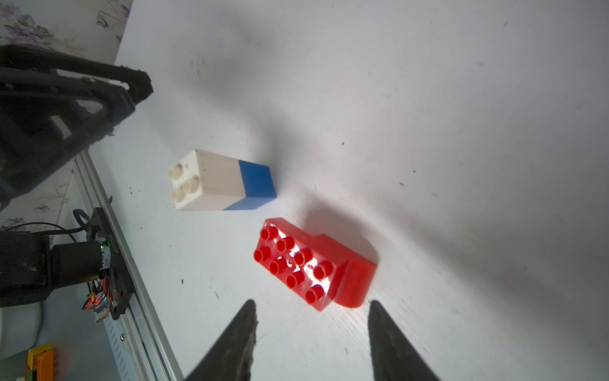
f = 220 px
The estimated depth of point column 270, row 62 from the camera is 213 mm.
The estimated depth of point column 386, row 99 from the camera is 155 mm.
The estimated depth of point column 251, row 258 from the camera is 215 mm.
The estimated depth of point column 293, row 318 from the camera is 188 mm.
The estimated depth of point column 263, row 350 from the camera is 203 mm.
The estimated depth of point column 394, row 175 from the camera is 151 mm.
